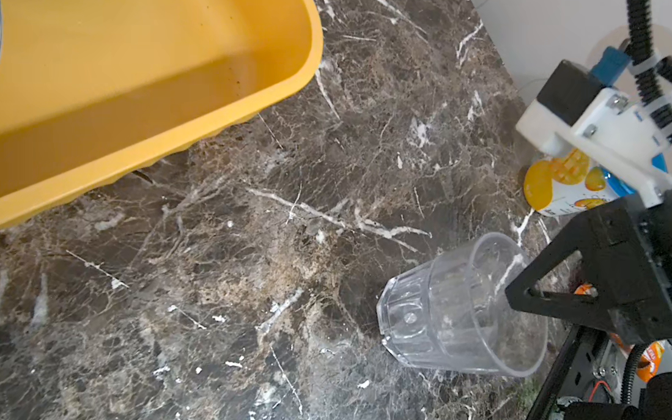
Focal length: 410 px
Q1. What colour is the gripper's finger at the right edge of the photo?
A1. Black

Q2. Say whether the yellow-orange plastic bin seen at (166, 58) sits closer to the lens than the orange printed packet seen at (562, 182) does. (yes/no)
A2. Yes.

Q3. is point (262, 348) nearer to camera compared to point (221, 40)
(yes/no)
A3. Yes.

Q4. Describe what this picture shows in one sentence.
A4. A clear plastic cup lies on its side on a marble-patterned surface near a robot gripper, with a yellow-orange bin at the upper left.

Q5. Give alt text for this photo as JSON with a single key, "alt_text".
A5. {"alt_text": "A robot gripper beside a tipped-over clear cup on a dark marbled surface, with a yellow-orange plastic bin nearby"}

